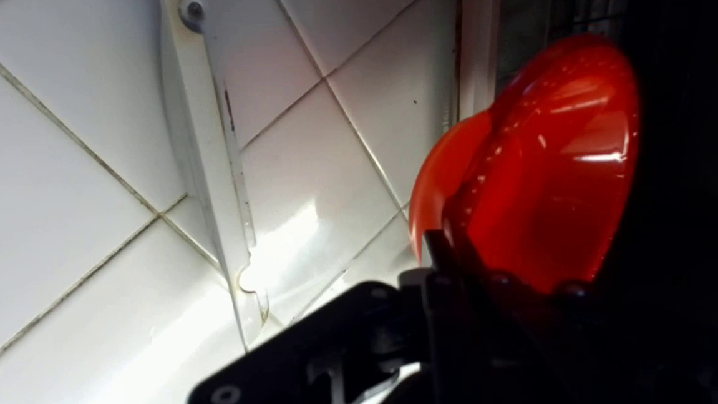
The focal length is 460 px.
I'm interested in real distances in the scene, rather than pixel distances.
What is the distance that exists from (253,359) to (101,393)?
0.192 meters

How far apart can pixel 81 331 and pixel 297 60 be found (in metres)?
0.170

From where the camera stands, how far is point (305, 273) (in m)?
0.290

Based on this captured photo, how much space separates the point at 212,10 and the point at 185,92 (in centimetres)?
5.5

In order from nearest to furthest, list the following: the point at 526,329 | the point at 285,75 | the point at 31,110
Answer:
1. the point at 526,329
2. the point at 31,110
3. the point at 285,75

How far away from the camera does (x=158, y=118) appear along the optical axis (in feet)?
0.688

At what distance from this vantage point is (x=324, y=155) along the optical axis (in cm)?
26.8

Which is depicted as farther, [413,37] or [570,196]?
[413,37]

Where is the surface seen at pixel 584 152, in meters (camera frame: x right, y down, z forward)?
(0.109, -0.024, 0.220)

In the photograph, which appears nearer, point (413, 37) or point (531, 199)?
point (531, 199)

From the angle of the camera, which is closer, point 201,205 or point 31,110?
point 31,110

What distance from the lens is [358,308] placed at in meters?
0.113

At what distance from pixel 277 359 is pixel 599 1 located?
0.323 meters

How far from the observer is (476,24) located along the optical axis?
0.867 ft

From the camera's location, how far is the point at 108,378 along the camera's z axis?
0.238 meters

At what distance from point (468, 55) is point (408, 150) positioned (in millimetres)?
70

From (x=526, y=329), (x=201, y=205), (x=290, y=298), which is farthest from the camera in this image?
(x=290, y=298)

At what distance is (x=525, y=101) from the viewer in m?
0.173

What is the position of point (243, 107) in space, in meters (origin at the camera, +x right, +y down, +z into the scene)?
(-0.058, -0.048, 0.231)

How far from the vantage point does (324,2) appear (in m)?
0.237

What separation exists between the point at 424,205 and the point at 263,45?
11.7 cm

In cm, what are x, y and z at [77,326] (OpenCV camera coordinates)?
(-13.4, 5.9, 22.0)

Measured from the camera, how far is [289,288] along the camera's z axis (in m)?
0.286
